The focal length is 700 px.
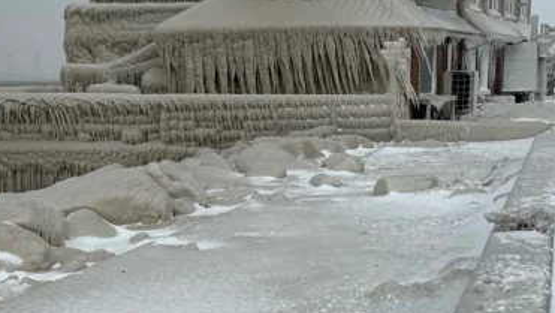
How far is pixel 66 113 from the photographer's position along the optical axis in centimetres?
1301

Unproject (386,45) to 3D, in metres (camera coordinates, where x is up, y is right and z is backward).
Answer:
(2.37, 2.32, -14.87)

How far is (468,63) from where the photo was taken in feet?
79.4

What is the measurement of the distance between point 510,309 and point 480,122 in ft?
34.4

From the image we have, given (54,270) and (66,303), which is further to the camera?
(54,270)

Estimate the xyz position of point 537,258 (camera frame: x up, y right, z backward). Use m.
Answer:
(-0.51, 1.31, -3.59)

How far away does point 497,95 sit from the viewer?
29.1m

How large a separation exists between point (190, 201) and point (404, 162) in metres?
3.79

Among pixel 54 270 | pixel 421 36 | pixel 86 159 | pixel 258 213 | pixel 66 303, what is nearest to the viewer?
pixel 66 303

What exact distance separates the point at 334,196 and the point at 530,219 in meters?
3.21

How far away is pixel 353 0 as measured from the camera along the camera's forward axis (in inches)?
722

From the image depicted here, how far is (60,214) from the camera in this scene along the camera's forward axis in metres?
5.75

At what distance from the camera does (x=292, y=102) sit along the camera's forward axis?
12.5m

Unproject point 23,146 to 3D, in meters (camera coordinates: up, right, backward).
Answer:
(0.20, -4.82, -13.08)

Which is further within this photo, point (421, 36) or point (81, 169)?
point (421, 36)

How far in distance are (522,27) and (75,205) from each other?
96.7ft

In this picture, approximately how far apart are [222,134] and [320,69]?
5.83 metres

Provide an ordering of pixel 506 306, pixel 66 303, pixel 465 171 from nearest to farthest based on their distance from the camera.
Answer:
pixel 506 306 < pixel 66 303 < pixel 465 171

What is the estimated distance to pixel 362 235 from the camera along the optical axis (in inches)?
222

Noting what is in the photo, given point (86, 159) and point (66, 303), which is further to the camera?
point (86, 159)

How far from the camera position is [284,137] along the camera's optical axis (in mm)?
11890

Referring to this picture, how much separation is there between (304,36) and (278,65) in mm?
995

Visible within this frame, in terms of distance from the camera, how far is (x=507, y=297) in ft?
10.1
